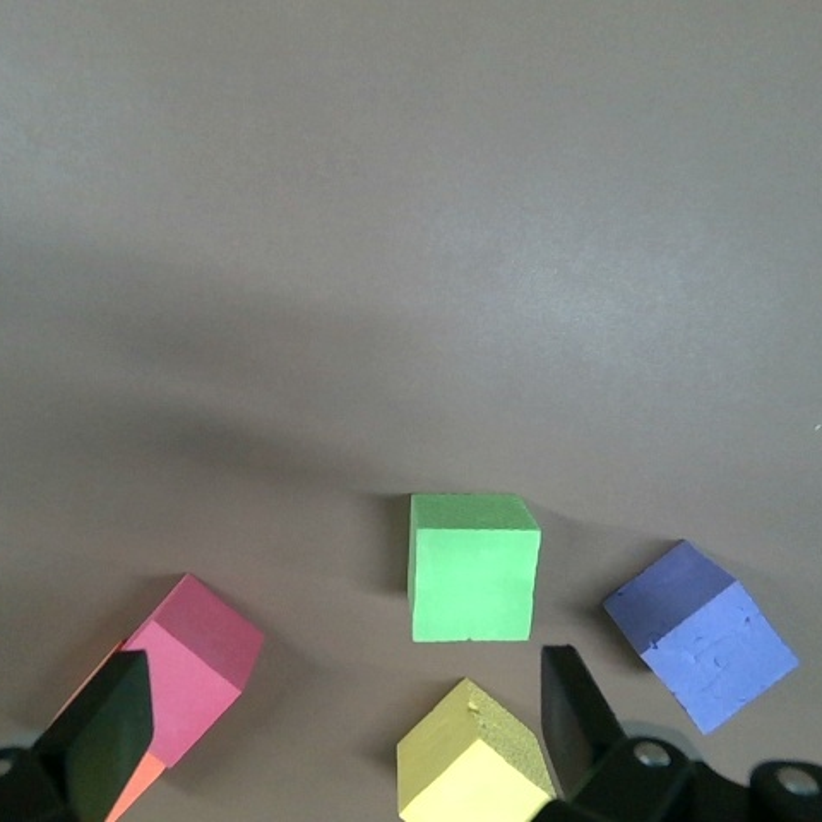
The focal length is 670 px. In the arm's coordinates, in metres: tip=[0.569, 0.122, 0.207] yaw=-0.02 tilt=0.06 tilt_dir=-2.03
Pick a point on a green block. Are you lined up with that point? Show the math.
Green block: pixel (473, 540)
Where the gripper would land: (376, 457)
Error right in the image ≈ 0.049 m
Error up in the image ≈ -0.027 m
Image right, in the arm's axes = (cos(yaw), sin(yaw)) = (cos(-0.02), sin(-0.02)) = (1.000, -0.020)
Image up, in the arm's axes = (-sin(yaw), cos(yaw)) = (0.020, 1.000)
Move = error right * image right + error up * image up = 0.049 * (1.000, -0.020) + (-0.027) * (0.020, 1.000) = (0.048, -0.028) m
Goal = tip + move = (0.569, 0.122) + (0.048, -0.028) = (0.617, 0.094) m
Length of the move = sqrt(0.048^2 + (-0.028)^2) = 0.056 m
Lined up (within 0.02 m)? 0.056 >= 0.02, so no
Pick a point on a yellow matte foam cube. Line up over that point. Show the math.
Yellow matte foam cube: pixel (473, 766)
Where the gripper would land: (376, 457)
Error right in the image ≈ 0.049 m
Error up in the image ≈ -0.151 m
Image right, in the arm's axes = (cos(yaw), sin(yaw)) = (cos(-0.02), sin(-0.02)) = (1.000, -0.020)
Image up, in the arm's axes = (-sin(yaw), cos(yaw)) = (0.020, 1.000)
Move = error right * image right + error up * image up = 0.049 * (1.000, -0.020) + (-0.151) * (0.020, 1.000) = (0.046, -0.152) m
Goal = tip + move = (0.569, 0.122) + (0.046, -0.152) = (0.615, -0.030) m
Length of the move = sqrt(0.046^2 + (-0.152)^2) = 0.159 m
Lined up before moving (within 0.02 m)? 0.159 >= 0.02, so no
